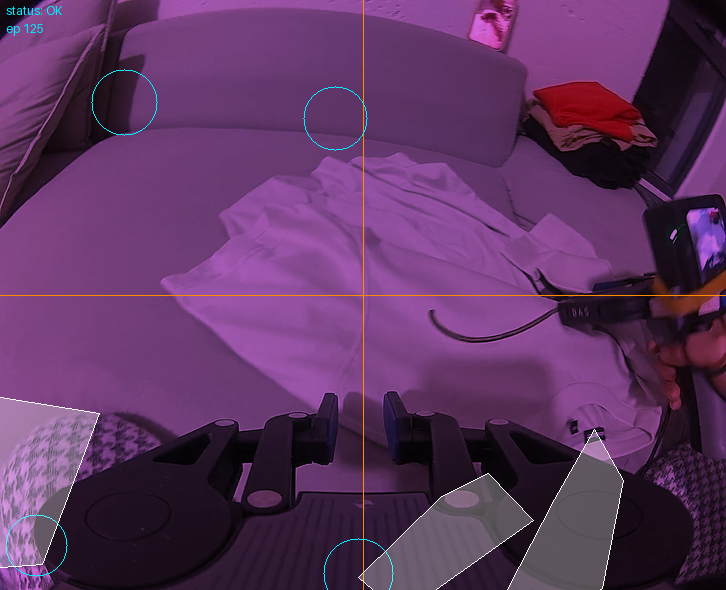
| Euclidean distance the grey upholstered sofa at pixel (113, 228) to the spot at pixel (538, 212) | 0.57 m |
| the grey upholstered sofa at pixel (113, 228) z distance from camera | 0.28 m |
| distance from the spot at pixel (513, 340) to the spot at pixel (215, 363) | 0.22 m |
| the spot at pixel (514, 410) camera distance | 0.23 m |
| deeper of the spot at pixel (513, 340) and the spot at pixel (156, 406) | the spot at pixel (513, 340) |
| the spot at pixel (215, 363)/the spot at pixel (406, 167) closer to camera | the spot at pixel (215, 363) |
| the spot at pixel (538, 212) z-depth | 0.45 m |
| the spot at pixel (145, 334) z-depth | 0.21 m |
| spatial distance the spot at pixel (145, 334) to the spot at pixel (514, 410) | 0.28 m |
